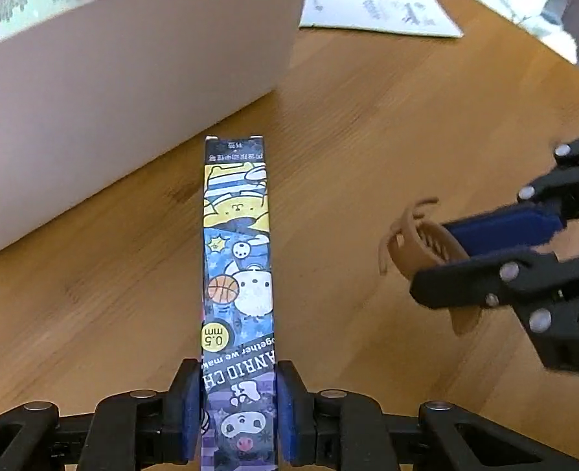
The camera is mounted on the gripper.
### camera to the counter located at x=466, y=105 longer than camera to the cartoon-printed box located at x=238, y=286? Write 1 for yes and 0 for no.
1

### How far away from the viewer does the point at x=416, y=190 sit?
Around 0.274 meters

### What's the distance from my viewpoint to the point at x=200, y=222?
Around 0.239 meters

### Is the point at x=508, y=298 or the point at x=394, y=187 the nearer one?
The point at x=508, y=298

